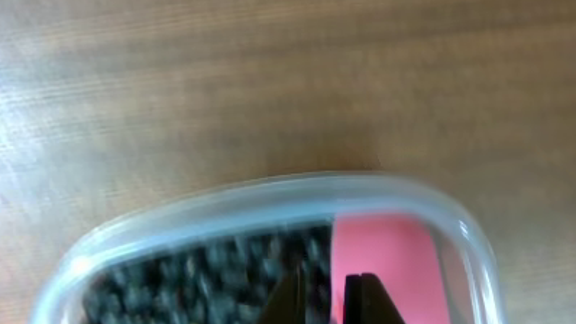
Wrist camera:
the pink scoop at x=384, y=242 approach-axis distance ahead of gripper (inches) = 2.4
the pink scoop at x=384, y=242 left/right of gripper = right
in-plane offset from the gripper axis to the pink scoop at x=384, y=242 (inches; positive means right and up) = [0.7, -1.4]
